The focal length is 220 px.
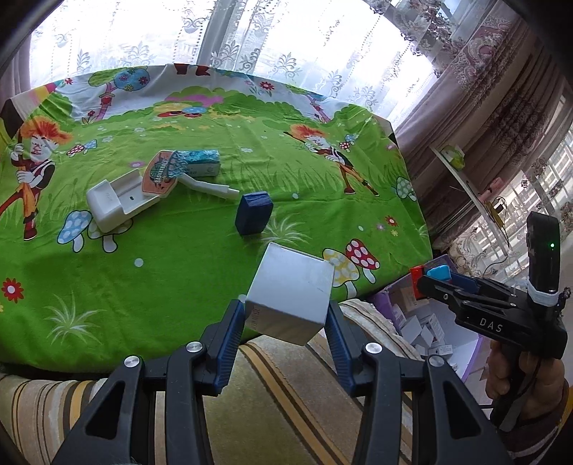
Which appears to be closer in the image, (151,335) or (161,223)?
(151,335)

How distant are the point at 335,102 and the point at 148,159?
58.5 centimetres

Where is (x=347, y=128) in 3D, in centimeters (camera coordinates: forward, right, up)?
(53.5, 18.0, 33.1)

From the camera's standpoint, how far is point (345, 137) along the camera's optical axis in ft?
1.721

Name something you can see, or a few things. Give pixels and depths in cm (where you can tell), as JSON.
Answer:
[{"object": "white carton", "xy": [292, 293], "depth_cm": 10.7}, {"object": "purple bin", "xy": [429, 321], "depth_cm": 38.9}, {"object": "dark blue box", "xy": [253, 214], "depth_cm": 22.6}, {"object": "striped cushion", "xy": [279, 392], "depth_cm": 12.3}, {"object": "teal-topped packet", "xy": [204, 163], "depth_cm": 26.3}, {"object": "orange basketball-hoop toy", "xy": [162, 173]}]

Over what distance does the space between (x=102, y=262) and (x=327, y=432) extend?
24.3 centimetres

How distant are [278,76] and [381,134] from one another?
0.388m

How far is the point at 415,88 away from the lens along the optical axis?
28.02 inches

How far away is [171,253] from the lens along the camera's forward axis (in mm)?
208

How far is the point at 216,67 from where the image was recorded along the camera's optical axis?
47.1 centimetres

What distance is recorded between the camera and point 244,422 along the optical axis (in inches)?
3.97

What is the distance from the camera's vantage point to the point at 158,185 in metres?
0.226

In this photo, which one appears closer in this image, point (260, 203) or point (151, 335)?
point (151, 335)

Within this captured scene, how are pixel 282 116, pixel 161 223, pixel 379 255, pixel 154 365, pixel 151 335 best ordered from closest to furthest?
pixel 154 365 < pixel 151 335 < pixel 161 223 < pixel 379 255 < pixel 282 116

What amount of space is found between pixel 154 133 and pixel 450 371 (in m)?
0.451

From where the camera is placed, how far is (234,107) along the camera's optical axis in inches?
17.43

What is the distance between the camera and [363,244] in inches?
12.95

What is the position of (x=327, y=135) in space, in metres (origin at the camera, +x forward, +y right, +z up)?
(0.538, 0.123, 0.305)
